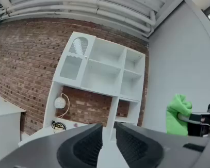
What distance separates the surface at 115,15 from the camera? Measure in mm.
I'd say 1050 millimetres.
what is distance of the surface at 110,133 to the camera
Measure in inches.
Looks like 30.5 inches.
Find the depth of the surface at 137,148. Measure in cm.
6.3 centimetres from the camera.
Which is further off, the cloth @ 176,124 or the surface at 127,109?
I'd go with the surface at 127,109.
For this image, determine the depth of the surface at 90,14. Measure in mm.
1159 millimetres, roughly.
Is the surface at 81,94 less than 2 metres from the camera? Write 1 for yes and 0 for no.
1
